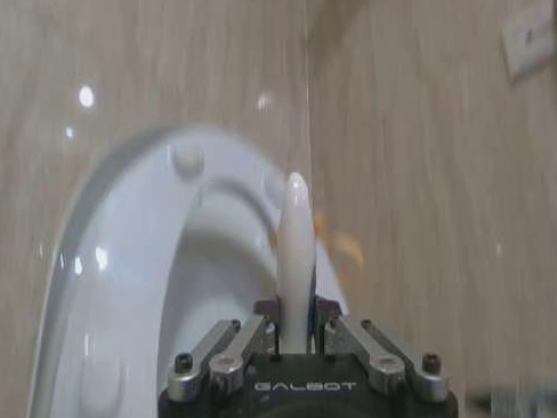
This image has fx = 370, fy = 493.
> depth from camera for pixel (102,304)
10.8 inches.
> I want to know how far pixel (47,187) is from the camera.
22.2 inches.
> Is pixel (445,291) in front of pixel (216,169), as seen from the camera?
No.
> Given 20 inches, is pixel (503,235) nearer the camera than that?
No.
